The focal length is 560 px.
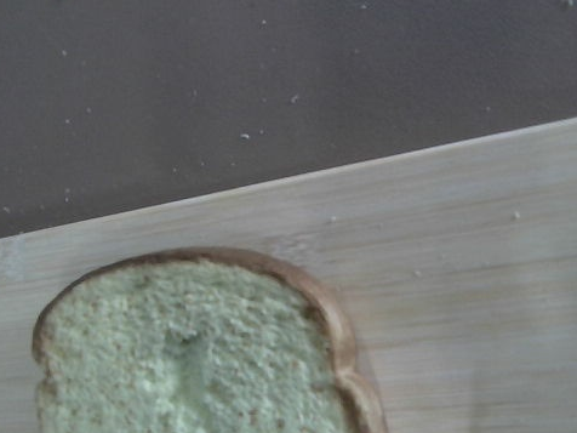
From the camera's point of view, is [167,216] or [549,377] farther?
[167,216]

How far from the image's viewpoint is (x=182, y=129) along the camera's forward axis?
0.663 feet

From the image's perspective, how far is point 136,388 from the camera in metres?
0.17

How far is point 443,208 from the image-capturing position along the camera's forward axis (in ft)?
0.52

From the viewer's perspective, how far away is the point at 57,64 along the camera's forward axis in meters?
0.22

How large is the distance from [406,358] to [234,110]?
0.10 meters

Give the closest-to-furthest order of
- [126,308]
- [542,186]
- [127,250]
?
1. [542,186]
2. [126,308]
3. [127,250]

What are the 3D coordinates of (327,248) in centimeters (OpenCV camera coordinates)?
(1.2, 1.0, 17.0)

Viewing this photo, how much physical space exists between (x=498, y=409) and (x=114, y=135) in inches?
6.31

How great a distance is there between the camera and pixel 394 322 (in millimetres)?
165

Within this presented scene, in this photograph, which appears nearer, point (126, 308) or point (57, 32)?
point (126, 308)

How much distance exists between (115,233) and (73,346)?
0.130 feet

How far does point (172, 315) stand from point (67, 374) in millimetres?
44

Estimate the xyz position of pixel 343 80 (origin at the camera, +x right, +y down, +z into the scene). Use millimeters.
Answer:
(18, -44, 182)

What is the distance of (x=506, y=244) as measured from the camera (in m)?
0.15

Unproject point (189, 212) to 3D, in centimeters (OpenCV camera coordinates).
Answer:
(-3.2, -0.1, 18.5)

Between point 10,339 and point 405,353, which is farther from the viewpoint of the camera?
point 10,339

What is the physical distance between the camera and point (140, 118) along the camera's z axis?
0.21 metres

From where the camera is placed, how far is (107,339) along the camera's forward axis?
0.17 m

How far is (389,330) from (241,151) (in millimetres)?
79

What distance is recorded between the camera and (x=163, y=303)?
168mm

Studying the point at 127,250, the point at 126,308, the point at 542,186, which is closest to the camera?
the point at 542,186

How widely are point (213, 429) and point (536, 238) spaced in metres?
0.11
